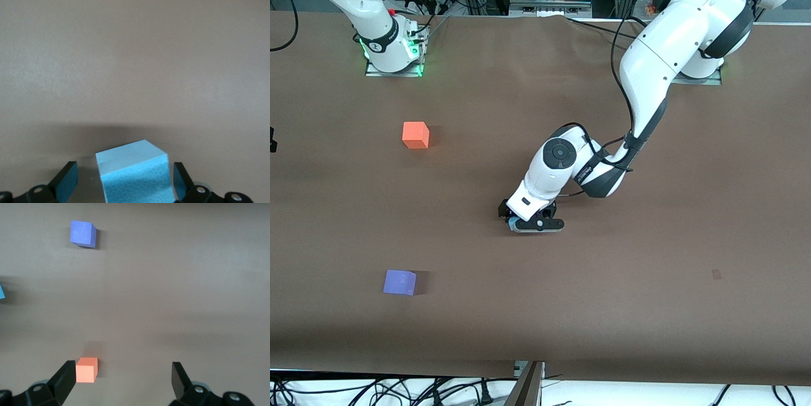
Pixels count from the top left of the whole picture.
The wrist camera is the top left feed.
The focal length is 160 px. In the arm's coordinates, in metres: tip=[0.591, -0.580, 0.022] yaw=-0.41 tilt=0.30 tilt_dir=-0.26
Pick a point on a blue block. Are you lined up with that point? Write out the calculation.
Blue block: at (135, 169)
Where the gripper would land: (126, 165)
Gap right in the picture ≈ -0.001 m
Gap up in the picture ≈ 0.012 m, ignoring height (the point only appears below the landing spot because of the viewpoint)
Picture right, in the arm's axes = (cos(yaw), sin(yaw)) = (cos(-0.41), sin(-0.41)) = (0.917, -0.399)
Picture up, in the arm's axes = (-sin(yaw), cos(yaw)) = (0.399, 0.917)
Move = gap right * picture right + gap up * picture up = -0.001 * (0.917, -0.399) + 0.012 * (0.399, 0.917) = (0.004, 0.011) m
New position = tip + move = (0.591, -0.580) + (0.004, 0.011) = (0.595, -0.569) m
Distance to move = sqrt(0.004^2 + 0.011^2) = 0.012 m
Lined up (within 0.02 m)? 0.012 < 0.02, so yes
